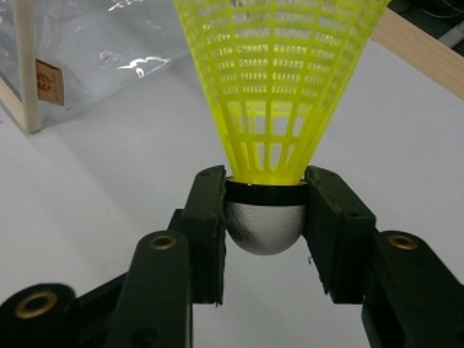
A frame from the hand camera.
Query: How wide must the gripper open to fit around the small brown tag, in centimeters?
Result: 1.8 cm
Query: Depth estimate for the small brown tag, please.
a: 4.7 cm
b: 2.2 cm
c: 10.2 cm
d: 22.0 cm
Result: d
